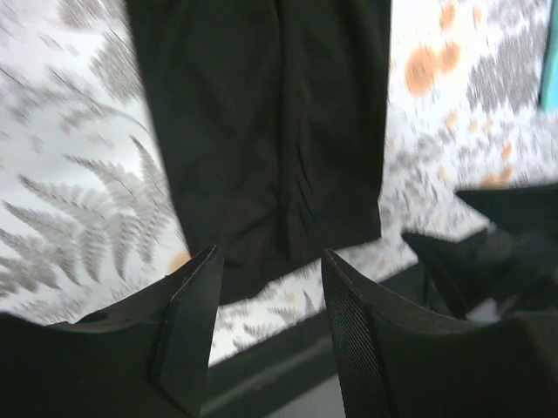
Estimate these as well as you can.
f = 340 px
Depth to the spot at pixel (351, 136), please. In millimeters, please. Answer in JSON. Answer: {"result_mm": 318}
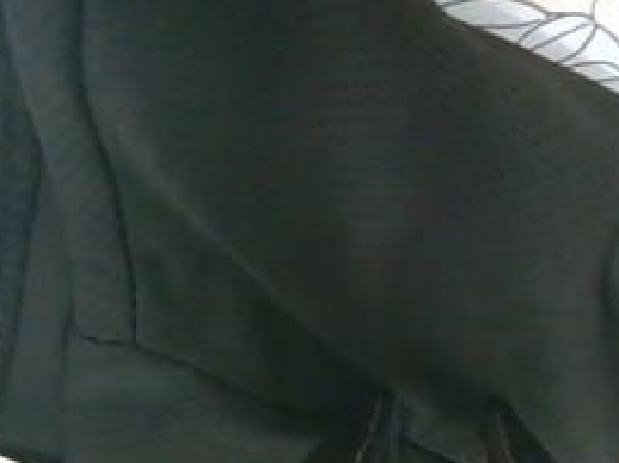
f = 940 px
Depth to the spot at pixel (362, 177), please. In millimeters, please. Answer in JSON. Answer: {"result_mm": 115}
